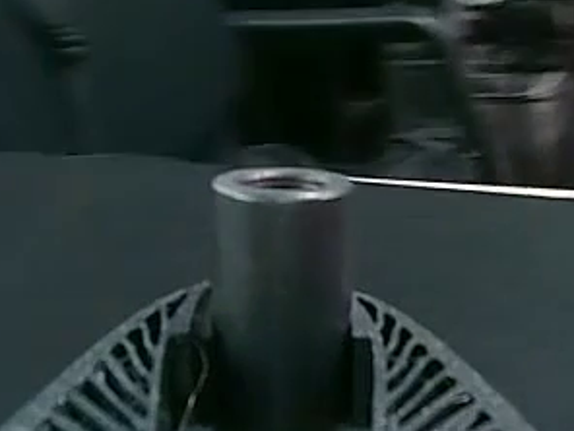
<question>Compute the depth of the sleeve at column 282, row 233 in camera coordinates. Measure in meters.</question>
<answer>0.117 meters</answer>
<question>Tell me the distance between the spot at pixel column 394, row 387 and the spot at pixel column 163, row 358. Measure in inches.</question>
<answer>1.2 inches</answer>
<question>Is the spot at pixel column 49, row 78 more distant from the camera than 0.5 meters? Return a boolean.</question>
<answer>True</answer>
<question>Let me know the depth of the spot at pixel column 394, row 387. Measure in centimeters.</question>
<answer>10.9 centimeters</answer>
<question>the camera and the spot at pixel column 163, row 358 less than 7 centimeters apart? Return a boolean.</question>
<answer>False</answer>
